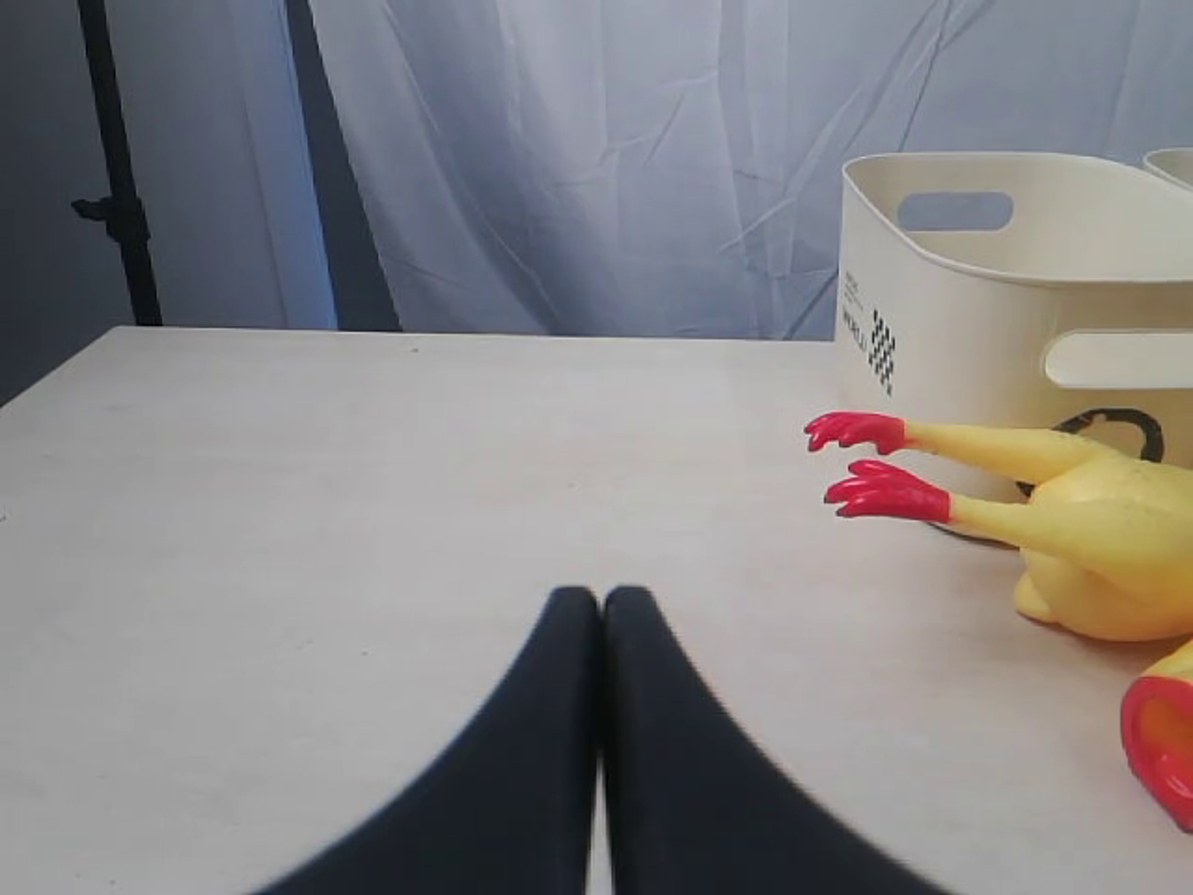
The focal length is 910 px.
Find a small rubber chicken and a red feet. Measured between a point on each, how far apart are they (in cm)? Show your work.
Small rubber chicken: at (1100, 532), depth ≈ 35.3 cm
Red feet: at (850, 429), depth ≈ 39.0 cm
Difference in the image plane ≈ 9.2 cm
Depth difference = 39.0 - 35.3 = 3.7 cm
Straight-line distance = √(difference in the image plane² + depth difference²) = √(9.2² + 3.7²) = 9.9 cm
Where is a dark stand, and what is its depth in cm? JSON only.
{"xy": [122, 213], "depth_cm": 77.1}
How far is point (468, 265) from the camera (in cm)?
95.1
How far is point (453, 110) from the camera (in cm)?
84.8
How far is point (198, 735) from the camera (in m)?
0.360
